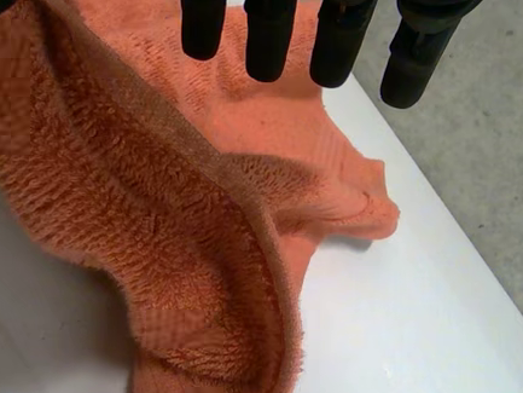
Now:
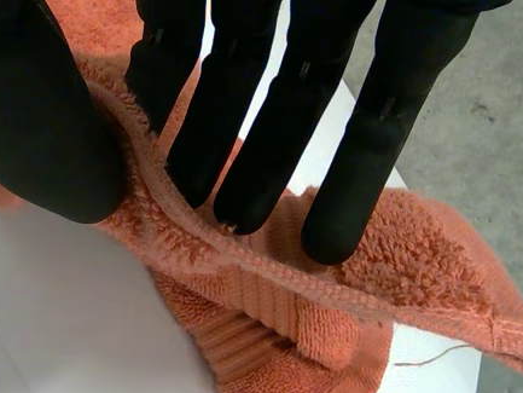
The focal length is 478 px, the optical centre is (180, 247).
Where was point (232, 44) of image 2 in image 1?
moved
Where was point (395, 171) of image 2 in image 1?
[481, 260]
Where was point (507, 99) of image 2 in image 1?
out of view
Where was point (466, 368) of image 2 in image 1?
out of view
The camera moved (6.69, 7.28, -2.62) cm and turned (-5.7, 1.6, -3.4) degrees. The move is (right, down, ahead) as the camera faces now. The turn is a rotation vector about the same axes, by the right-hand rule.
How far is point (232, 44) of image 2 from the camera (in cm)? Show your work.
In image 1: it moved, so can't triangulate
Estimated depth ≈ 12.8 cm
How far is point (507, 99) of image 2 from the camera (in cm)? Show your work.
In image 1: out of view, so can't triangulate
Estimated depth ≈ 49.0 cm
